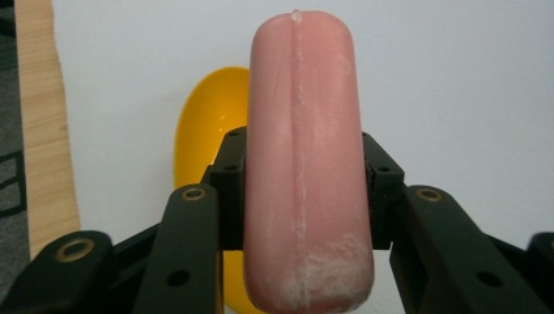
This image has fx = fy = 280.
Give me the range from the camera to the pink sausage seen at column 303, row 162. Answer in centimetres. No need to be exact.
7
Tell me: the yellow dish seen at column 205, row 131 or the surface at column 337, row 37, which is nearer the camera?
surface at column 337, row 37
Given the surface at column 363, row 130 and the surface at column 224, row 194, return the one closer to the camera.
surface at column 224, row 194
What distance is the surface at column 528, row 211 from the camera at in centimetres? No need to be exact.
19
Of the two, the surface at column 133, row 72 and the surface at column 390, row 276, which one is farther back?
surface at column 133, row 72
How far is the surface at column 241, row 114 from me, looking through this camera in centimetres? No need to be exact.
17
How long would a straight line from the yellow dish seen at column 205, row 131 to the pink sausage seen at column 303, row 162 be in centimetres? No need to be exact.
10
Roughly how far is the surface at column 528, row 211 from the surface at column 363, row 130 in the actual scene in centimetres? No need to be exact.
12
